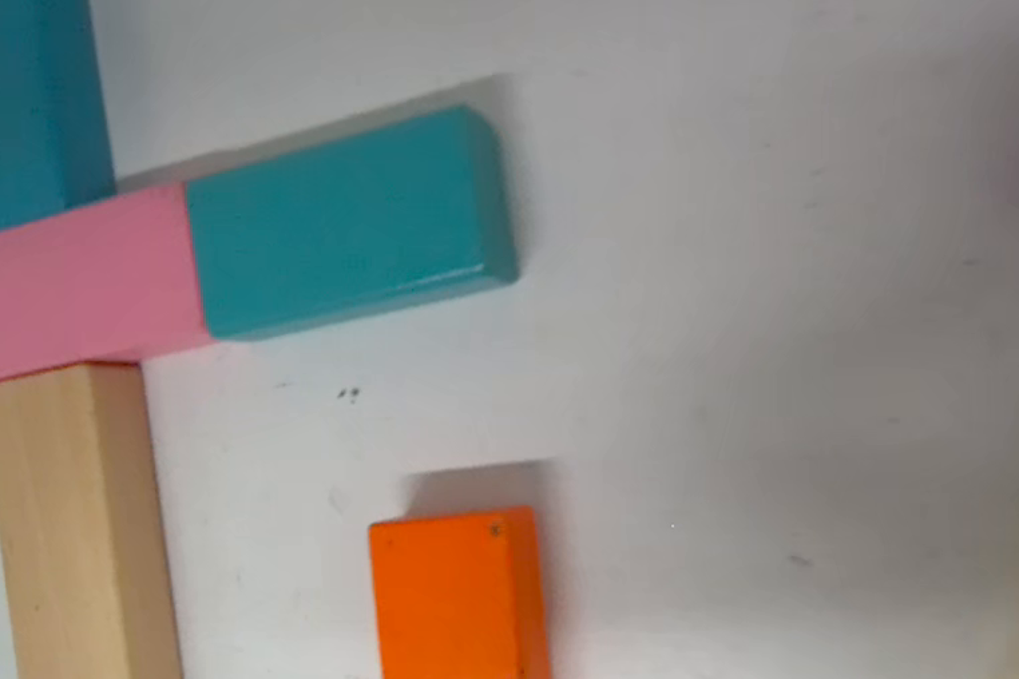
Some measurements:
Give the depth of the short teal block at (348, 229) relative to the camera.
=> About 16.3 centimeters
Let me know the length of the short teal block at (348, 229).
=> About 6.1 centimeters
